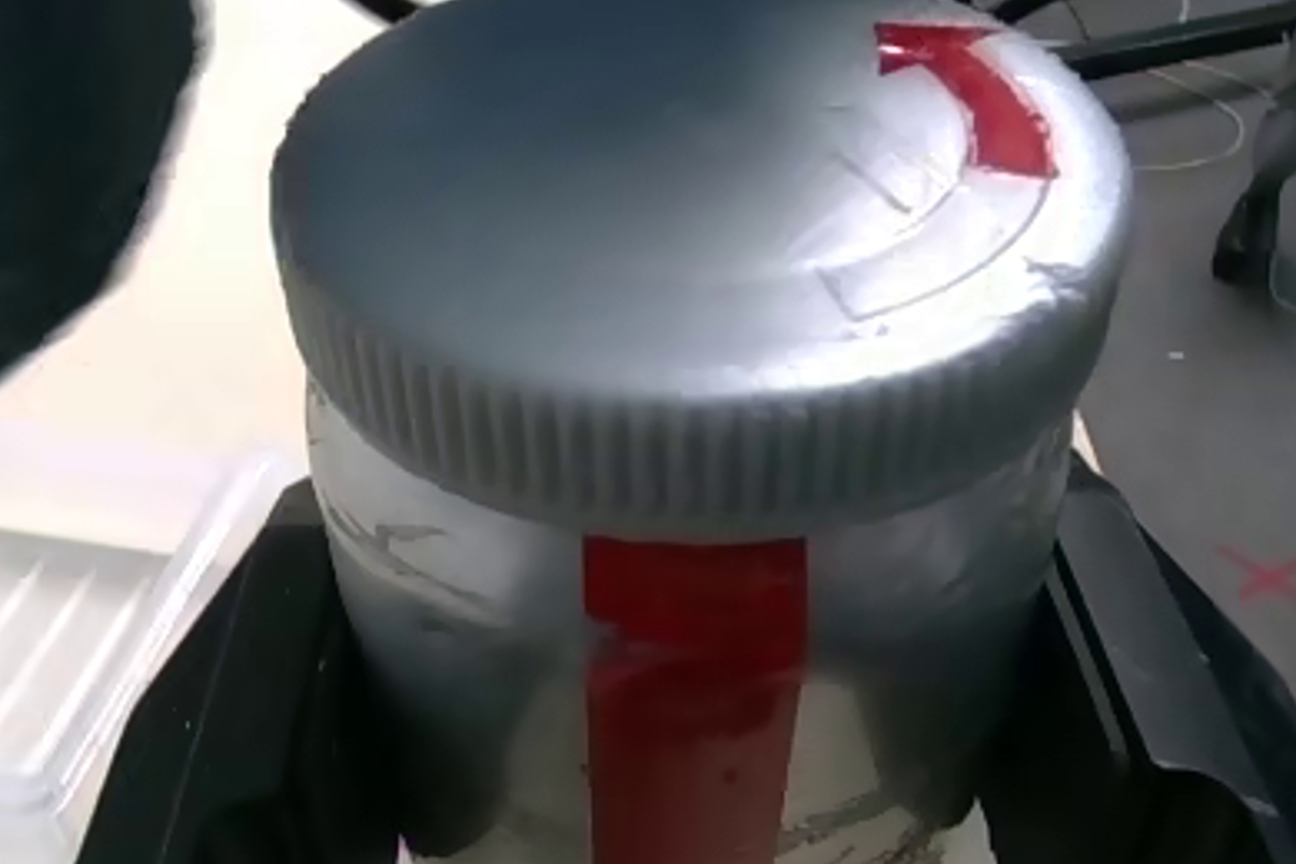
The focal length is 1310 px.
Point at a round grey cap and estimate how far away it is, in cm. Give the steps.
Pixel: (702, 250)
Endpoints: (277, 249), (1121, 249)
Apparent size = 1121 − 277 = 844 px
True size ≈ 5.3 cm
Distance from the camera = focal length × true size ÷ apparent size = 1310 × 5.3 ÷ 844 = 8.2 cm
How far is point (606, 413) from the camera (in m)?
0.074
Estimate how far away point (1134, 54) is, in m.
2.033
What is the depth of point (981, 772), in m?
0.109
